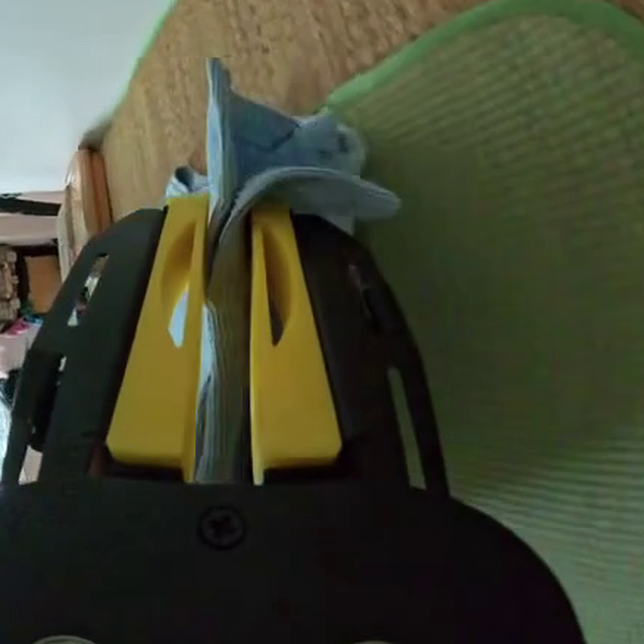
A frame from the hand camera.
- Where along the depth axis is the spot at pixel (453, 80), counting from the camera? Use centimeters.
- I'd say 19.0 cm.
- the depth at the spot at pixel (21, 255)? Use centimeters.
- Depth: 220.9 cm.
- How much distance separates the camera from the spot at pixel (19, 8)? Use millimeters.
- 304 mm, roughly.
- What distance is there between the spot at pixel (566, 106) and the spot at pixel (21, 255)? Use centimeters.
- Around 292.2 cm.
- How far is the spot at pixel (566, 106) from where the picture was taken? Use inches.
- That's 6.1 in.
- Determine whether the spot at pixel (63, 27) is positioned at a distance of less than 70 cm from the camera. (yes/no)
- Yes.
